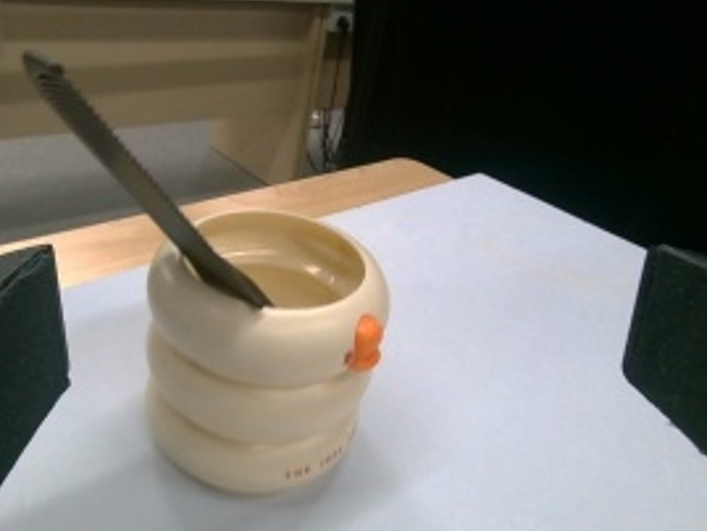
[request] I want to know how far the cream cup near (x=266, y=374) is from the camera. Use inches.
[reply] About 8.3 inches.
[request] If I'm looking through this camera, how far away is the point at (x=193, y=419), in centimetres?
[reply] About 23.1 centimetres.
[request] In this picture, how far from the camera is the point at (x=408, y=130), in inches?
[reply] About 62.5 inches.
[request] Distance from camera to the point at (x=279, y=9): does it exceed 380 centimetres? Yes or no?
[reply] No.
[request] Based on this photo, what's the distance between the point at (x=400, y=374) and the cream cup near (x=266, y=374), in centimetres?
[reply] About 14.7 centimetres.
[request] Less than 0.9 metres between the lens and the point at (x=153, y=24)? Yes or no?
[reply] No.
